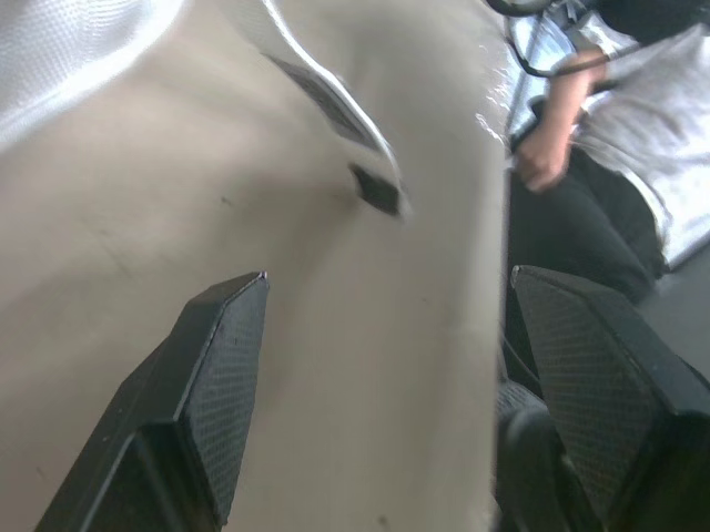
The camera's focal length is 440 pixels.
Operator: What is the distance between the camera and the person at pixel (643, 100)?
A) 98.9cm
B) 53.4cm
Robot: A
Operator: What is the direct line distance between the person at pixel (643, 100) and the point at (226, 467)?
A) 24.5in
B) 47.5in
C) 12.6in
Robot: B
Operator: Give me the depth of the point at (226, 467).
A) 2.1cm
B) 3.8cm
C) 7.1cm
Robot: C
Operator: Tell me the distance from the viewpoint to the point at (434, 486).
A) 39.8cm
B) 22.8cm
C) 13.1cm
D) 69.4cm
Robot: C
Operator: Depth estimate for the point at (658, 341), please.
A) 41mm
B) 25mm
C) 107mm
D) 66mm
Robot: D
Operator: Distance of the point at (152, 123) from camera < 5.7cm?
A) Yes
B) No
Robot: B
